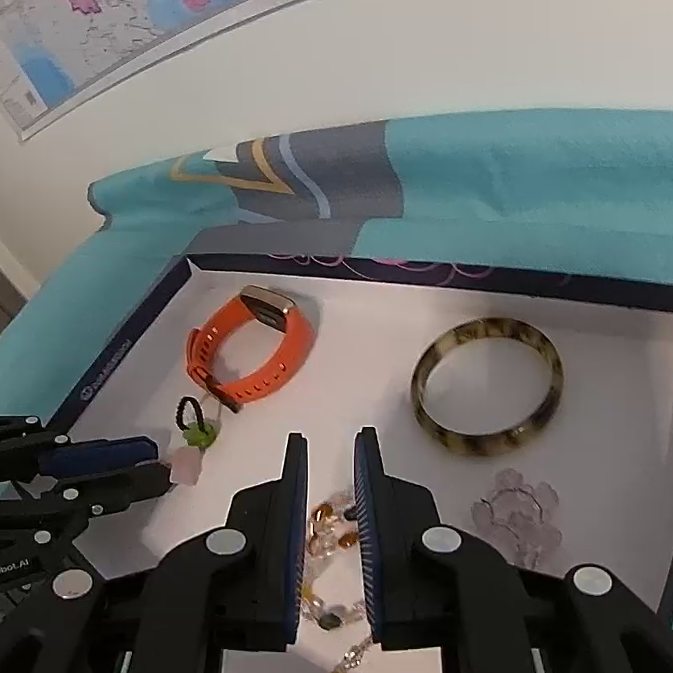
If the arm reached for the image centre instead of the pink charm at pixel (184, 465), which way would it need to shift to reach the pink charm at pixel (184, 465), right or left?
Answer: left
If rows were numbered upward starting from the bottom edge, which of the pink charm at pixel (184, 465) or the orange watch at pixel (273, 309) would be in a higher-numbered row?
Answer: the orange watch
